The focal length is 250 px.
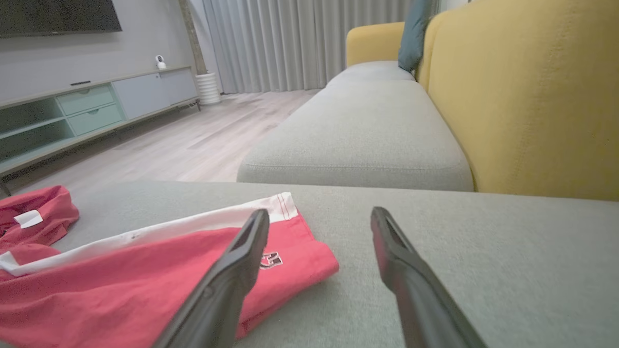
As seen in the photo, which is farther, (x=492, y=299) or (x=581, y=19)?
(x=581, y=19)

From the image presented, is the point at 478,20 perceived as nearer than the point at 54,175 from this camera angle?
Yes

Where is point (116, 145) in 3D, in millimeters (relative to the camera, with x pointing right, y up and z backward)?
(-1654, 246, -2199)

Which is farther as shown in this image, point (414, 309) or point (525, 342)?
point (525, 342)

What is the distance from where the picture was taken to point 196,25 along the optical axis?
11.420 feet

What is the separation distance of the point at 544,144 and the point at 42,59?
3.019 metres

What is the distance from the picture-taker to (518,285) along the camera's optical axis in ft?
0.653

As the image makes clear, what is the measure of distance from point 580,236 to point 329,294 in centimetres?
27.6

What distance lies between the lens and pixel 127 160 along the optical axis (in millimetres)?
1823

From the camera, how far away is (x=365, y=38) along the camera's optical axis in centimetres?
258.1

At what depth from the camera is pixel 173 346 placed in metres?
0.051

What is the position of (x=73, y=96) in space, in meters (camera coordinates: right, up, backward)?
(-1.716, 0.567, -1.865)

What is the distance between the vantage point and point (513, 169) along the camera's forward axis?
0.439m

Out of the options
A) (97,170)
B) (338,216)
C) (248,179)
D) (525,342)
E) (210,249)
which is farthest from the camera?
(97,170)

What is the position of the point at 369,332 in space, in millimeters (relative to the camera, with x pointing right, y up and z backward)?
(45, -119, -178)

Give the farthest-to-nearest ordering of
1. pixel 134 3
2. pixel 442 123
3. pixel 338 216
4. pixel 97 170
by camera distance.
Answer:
pixel 134 3 > pixel 97 170 > pixel 442 123 > pixel 338 216

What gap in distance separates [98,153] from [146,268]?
238.5 centimetres

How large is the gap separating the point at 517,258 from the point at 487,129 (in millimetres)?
367

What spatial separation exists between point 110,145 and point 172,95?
82.8cm

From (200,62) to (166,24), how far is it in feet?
1.706

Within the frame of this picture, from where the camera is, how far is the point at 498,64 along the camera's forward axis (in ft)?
1.587

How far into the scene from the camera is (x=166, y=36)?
3104 mm

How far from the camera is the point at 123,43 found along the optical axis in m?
2.611
